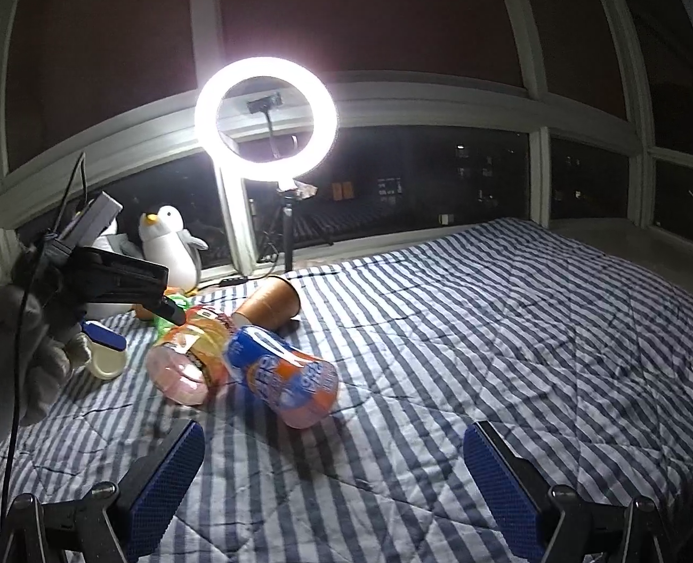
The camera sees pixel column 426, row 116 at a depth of 75.7 cm.
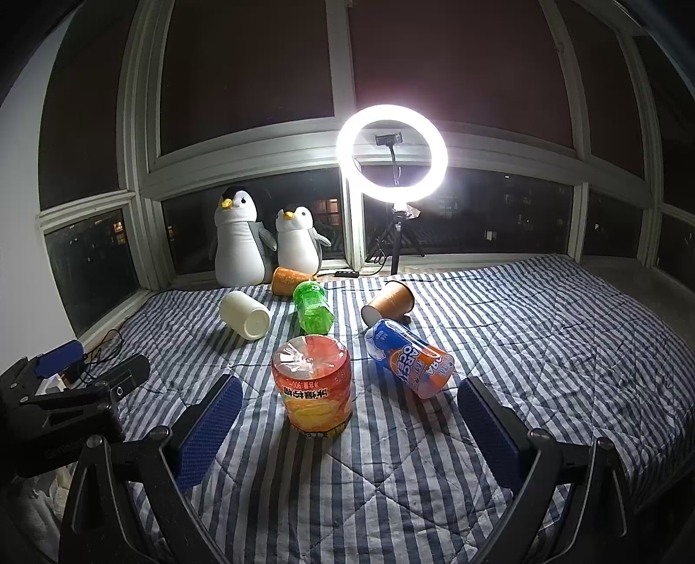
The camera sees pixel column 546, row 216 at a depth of 78.9 cm.
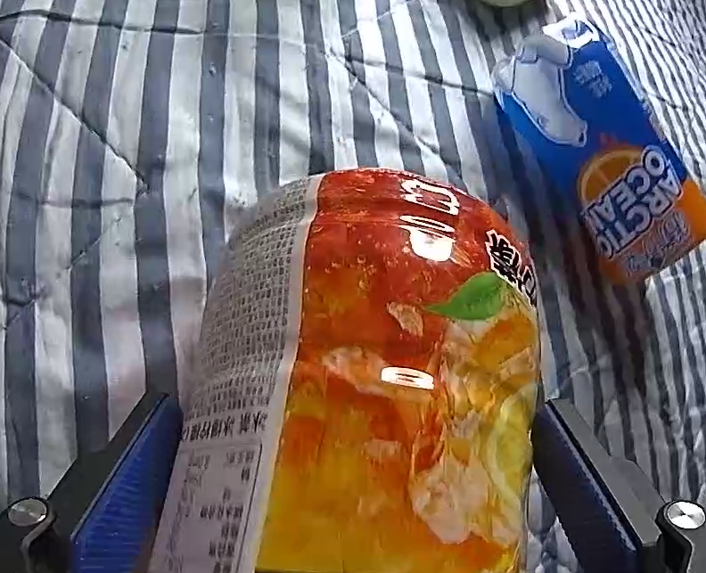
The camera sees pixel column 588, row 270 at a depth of 26.7 cm.
